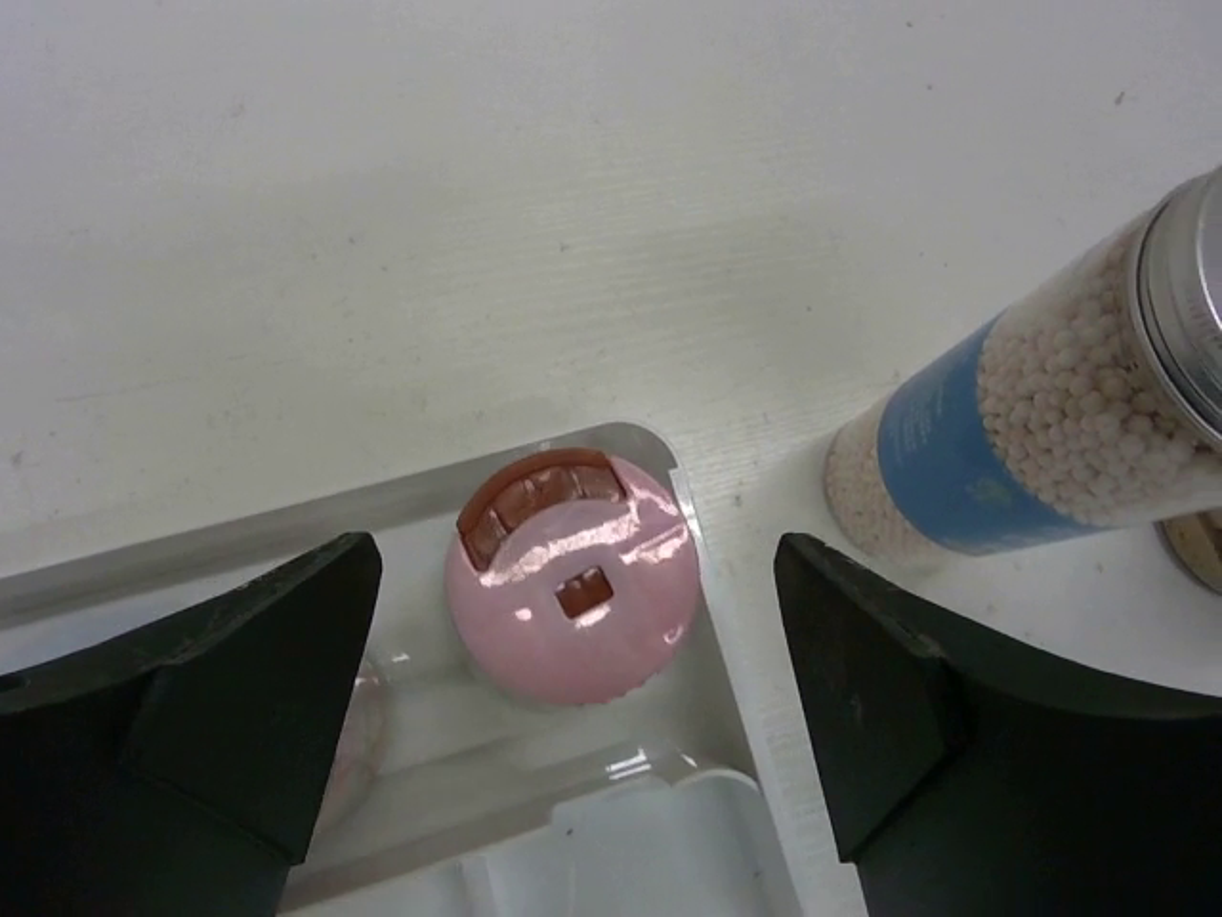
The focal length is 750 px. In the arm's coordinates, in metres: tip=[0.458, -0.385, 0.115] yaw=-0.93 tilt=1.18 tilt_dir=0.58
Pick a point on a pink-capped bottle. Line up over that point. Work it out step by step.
Pink-capped bottle: pixel (573, 597)
Where the gripper would land: (573, 551)
Offset right in the image ≈ -0.002 m
Offset up in the image ≈ -0.011 m
Image right, in the arm's axes = (cos(yaw), sin(yaw)) = (cos(-0.93), sin(-0.93)) = (0.598, -0.802)
Image up, in the arm's axes = (-sin(yaw), cos(yaw)) = (0.802, 0.598)
Move = offset right * image right + offset up * image up = -0.002 * (0.598, -0.802) + (-0.011) * (0.802, 0.598) = (-0.010, -0.005) m
Goal = tip + move = (0.458, -0.385) + (-0.010, -0.005) = (0.448, -0.390) m
Length of the move = sqrt((-0.010)^2 + (-0.005)^2) = 0.011 m
Lined up before the move (within 0.02 m)? 0.011 < 0.02, so yes
